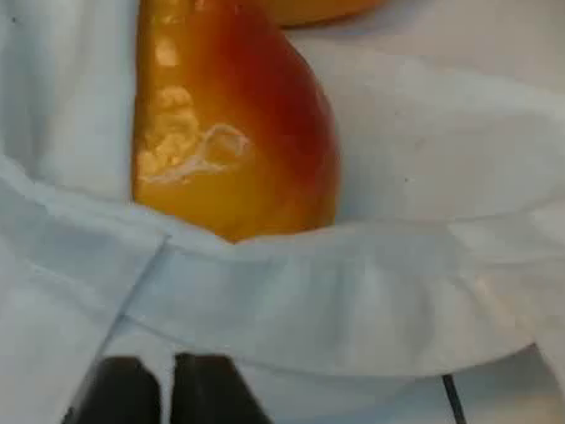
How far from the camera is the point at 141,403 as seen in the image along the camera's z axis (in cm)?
10.3

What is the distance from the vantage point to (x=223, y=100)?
23.9 cm

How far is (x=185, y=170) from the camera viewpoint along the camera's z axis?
0.769 ft

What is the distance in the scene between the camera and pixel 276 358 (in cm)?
23.8

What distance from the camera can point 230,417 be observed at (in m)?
0.10

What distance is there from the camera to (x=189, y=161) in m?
0.23

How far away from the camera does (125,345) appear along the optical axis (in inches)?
9.02

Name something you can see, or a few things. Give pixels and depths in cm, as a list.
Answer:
- pear (229, 94): 24.0 cm
